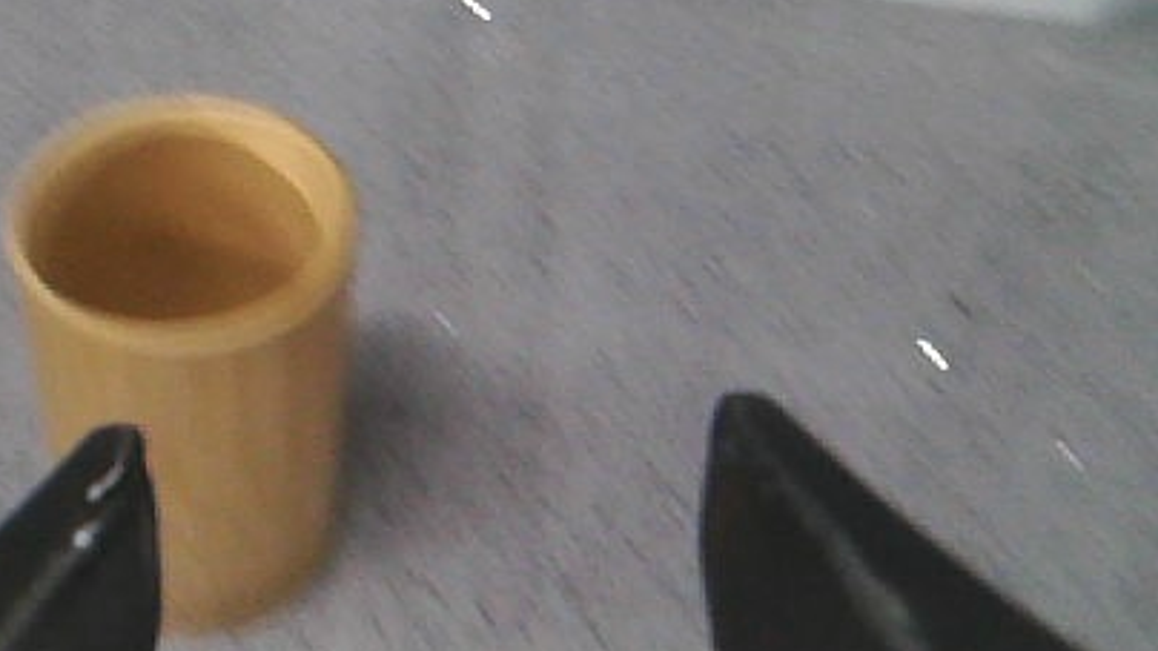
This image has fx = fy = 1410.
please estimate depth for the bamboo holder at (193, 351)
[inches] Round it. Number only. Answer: 12
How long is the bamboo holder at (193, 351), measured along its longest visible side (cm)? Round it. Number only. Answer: 14
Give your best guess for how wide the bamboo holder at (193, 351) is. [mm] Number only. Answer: 76
